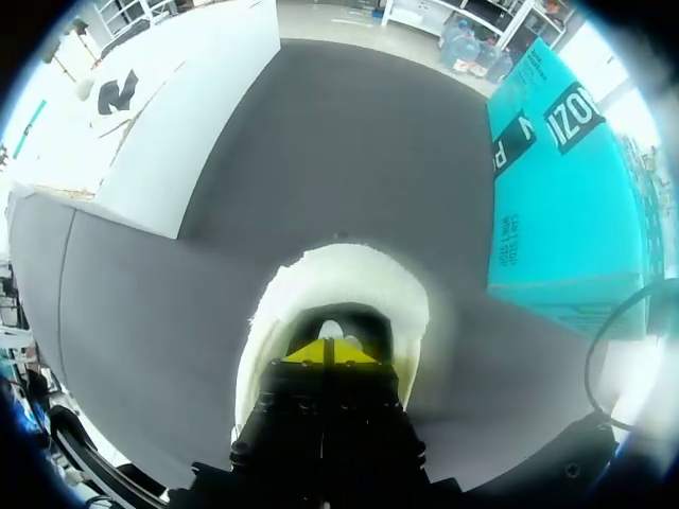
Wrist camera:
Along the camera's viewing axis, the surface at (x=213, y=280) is 6.4 in out.
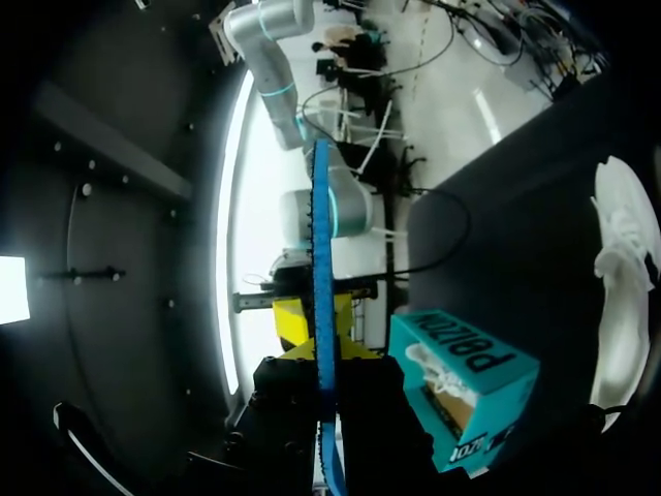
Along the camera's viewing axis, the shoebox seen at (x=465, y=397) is 12.1 in out.
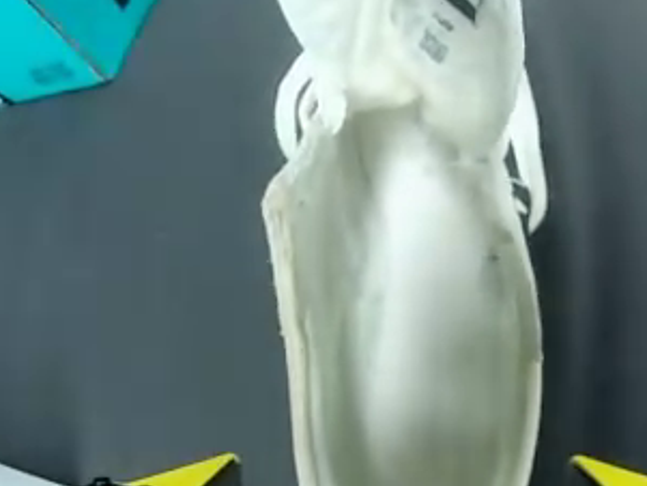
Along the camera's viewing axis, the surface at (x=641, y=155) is 8.2 in out.
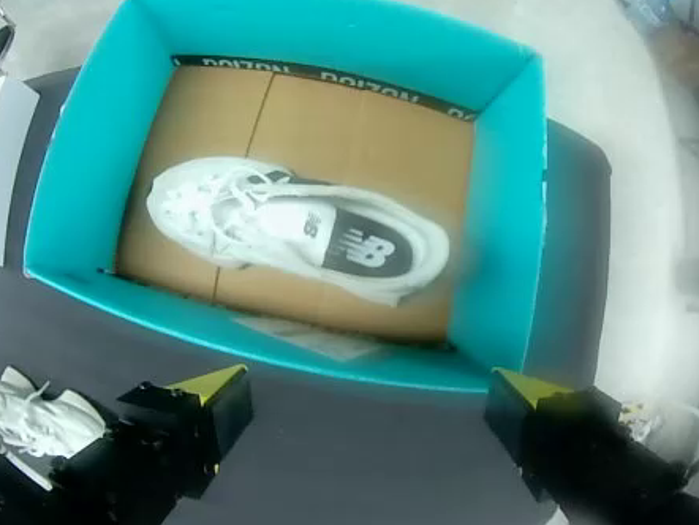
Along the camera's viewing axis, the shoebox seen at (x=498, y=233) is 10.9 in out.
